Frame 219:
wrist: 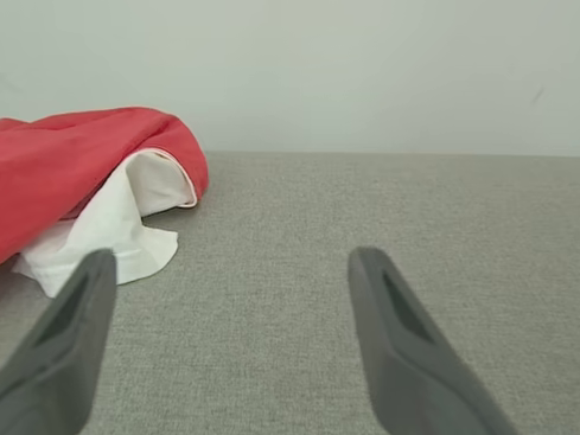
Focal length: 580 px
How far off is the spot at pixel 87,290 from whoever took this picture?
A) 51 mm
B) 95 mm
B) 95 mm

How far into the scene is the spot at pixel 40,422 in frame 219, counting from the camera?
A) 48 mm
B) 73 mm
B) 73 mm

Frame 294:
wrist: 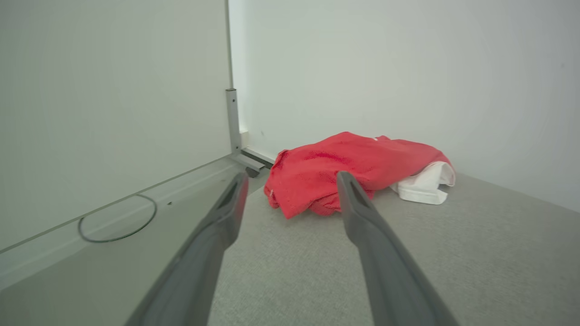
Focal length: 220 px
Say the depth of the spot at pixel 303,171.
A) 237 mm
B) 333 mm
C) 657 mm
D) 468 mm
B) 333 mm

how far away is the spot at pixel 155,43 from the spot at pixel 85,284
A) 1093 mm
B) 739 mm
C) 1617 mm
B) 739 mm

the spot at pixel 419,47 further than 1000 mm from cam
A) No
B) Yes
A) No

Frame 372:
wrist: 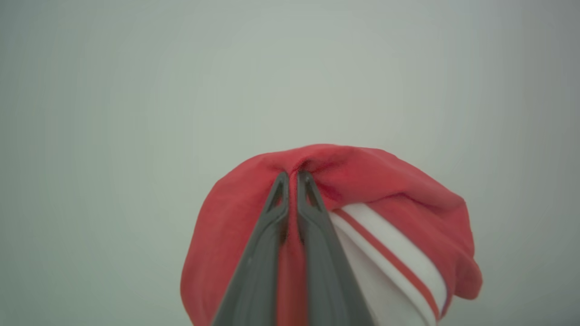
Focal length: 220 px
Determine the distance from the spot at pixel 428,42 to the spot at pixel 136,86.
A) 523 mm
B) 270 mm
A) 523 mm

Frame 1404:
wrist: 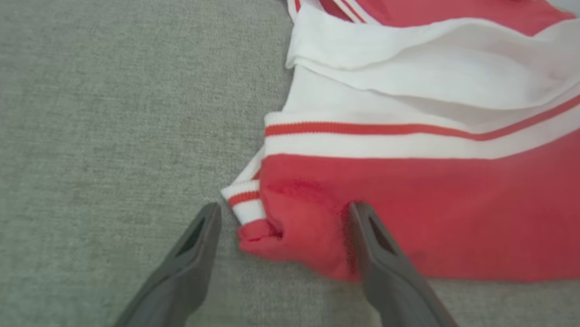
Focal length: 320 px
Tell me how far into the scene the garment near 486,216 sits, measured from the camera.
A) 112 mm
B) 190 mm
A) 112 mm

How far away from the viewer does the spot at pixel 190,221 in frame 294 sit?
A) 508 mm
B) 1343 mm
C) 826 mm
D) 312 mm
C) 826 mm

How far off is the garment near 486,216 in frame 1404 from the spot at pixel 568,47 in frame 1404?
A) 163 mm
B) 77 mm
B) 77 mm

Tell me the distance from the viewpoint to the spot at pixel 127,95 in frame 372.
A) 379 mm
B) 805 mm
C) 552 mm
A) 379 mm

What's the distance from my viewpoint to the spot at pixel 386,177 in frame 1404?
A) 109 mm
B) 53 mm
A) 109 mm

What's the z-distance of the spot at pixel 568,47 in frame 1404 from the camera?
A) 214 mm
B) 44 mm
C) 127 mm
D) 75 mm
C) 127 mm

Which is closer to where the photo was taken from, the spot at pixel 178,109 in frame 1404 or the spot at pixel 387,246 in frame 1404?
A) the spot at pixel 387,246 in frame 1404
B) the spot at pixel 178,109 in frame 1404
A) the spot at pixel 387,246 in frame 1404

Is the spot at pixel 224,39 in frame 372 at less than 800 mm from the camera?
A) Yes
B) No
A) Yes

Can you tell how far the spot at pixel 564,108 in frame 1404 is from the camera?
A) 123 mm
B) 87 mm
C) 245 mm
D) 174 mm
A) 123 mm

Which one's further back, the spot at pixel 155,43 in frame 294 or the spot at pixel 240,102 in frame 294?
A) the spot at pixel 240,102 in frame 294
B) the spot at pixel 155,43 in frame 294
A) the spot at pixel 240,102 in frame 294

